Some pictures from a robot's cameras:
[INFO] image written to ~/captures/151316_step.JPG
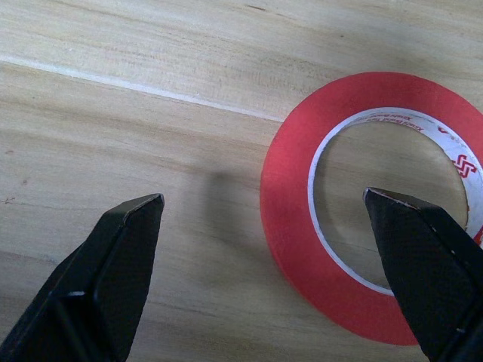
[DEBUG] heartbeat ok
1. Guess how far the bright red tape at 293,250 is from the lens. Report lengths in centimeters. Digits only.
12
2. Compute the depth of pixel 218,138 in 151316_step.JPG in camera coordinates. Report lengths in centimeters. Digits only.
13
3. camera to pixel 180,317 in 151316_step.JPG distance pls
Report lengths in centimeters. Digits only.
11
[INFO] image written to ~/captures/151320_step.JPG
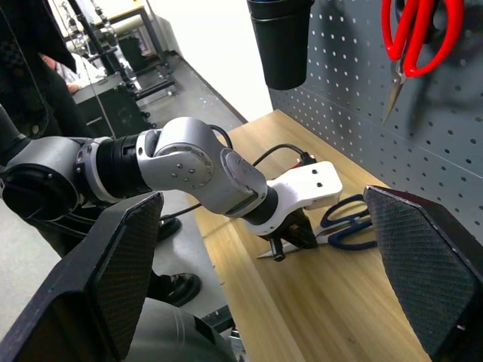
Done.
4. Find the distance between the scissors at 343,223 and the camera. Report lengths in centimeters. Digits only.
42
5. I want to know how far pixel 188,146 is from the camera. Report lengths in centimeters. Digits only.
26
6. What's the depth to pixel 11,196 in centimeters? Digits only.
25
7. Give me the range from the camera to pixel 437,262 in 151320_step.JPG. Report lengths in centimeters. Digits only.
7
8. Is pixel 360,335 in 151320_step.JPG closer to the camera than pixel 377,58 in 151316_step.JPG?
No
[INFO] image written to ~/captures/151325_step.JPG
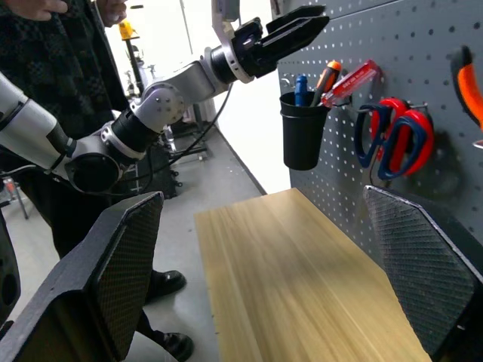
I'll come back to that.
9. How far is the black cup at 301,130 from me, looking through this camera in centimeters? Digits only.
47
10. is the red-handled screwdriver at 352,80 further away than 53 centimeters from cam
No
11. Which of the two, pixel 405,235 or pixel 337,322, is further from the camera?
pixel 337,322
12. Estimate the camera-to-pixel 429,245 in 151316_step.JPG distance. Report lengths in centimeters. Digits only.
7
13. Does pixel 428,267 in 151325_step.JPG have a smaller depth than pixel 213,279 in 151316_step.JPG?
Yes
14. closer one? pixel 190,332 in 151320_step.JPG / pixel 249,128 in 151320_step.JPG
pixel 190,332 in 151320_step.JPG
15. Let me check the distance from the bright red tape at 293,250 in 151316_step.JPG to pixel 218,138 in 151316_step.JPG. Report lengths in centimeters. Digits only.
6
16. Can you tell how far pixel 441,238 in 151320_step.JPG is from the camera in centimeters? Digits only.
7
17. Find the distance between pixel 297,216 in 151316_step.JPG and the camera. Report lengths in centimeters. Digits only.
12
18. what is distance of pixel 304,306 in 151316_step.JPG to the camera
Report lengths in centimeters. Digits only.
12
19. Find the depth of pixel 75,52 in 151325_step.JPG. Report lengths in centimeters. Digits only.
67
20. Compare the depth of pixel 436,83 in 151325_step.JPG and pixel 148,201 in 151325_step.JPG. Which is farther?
pixel 436,83 in 151325_step.JPG
